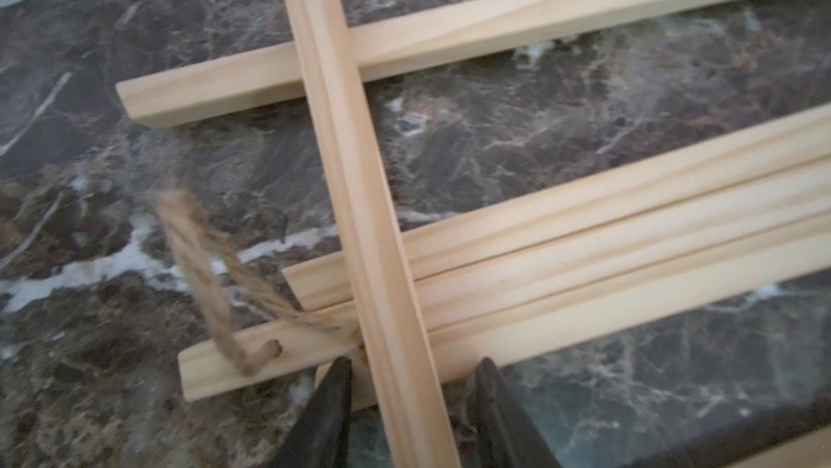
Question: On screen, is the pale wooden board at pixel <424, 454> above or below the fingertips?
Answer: below

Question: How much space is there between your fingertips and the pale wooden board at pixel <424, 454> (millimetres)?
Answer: roughly 18 mm

